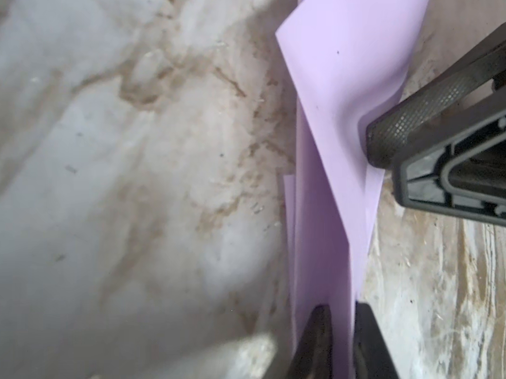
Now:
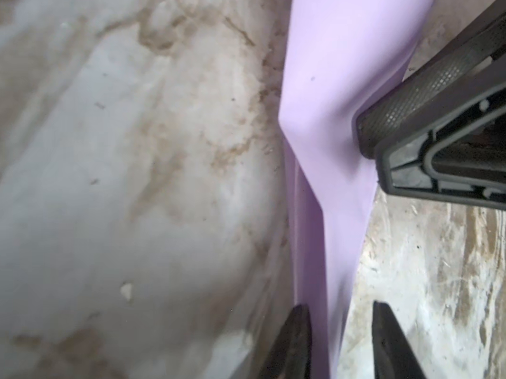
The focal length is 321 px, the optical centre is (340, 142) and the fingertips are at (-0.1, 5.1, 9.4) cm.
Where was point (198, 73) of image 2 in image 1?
[185, 128]
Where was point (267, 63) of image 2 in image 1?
[258, 114]
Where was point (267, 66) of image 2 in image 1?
[258, 117]
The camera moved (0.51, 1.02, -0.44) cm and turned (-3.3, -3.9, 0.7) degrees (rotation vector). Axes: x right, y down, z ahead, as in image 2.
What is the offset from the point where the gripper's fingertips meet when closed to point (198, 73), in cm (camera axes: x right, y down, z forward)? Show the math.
Match in image 1: (185, 128)
Lens distortion: small, but non-square pixels can throw off triangulation
Depth by eye ~ 8.9 cm
Right of the camera = (x - centre x) * depth / focal length = (198 - 340) * 8.9 / 321 = -3.9 cm
Down from the camera = (y - centre y) * depth / focal length = (73 - 142) * 8.9 / 321 = -1.9 cm
Offset = (right, down, depth) - fingertips = (-3.9, -1.9, 8.9) - (-0.1, 5.1, 9.4) = (-3.8, -7.0, -0.5) cm
Is that point where the fingertips would close? no
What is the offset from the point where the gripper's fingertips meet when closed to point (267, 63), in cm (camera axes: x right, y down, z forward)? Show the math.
Match in image 1: (258, 114)
Lens distortion: small, but non-square pixels can throw off triangulation
Depth by eye ~ 10.1 cm
Right of the camera ~ -2.3 cm
Down from the camera ~ -2.3 cm
Offset = (right, down, depth) - fingertips = (-2.3, -2.3, 10.1) - (-0.1, 5.1, 9.4) = (-2.2, -7.4, 0.7) cm
Is that point where the fingertips would close? no
